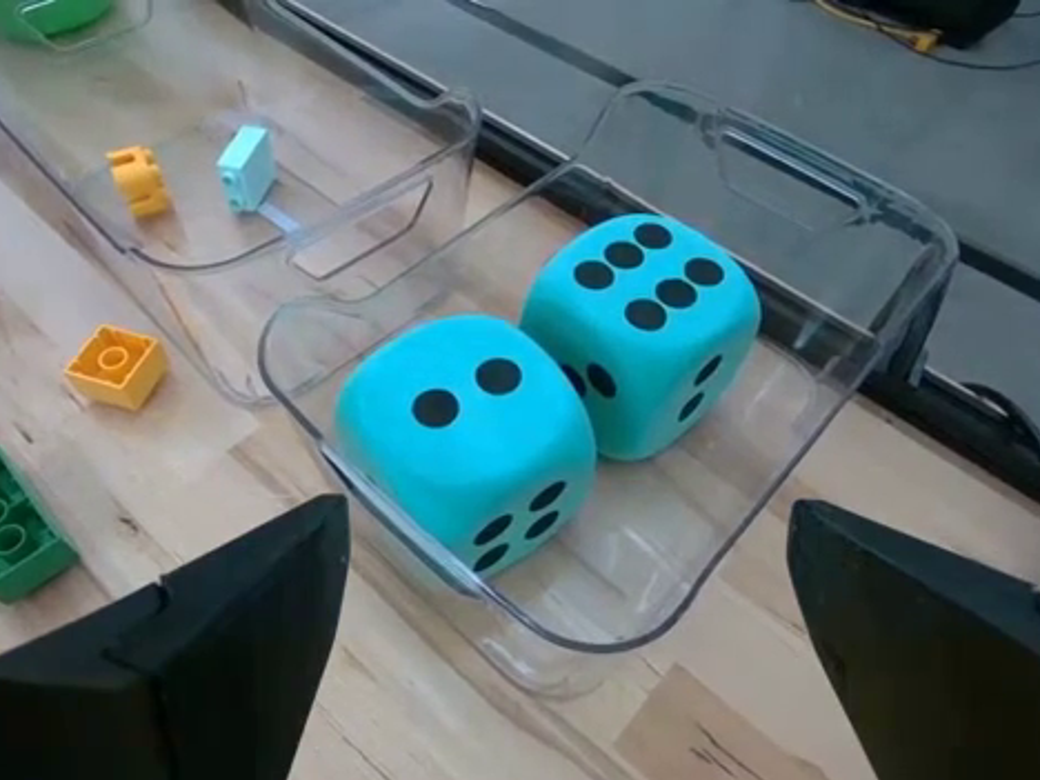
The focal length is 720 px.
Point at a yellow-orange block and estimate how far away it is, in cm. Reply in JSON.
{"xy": [116, 370], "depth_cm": 34.7}
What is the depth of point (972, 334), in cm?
166.8
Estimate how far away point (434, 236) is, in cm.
43.0
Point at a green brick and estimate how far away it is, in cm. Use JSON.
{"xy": [18, 552], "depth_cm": 29.1}
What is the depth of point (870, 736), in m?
0.087
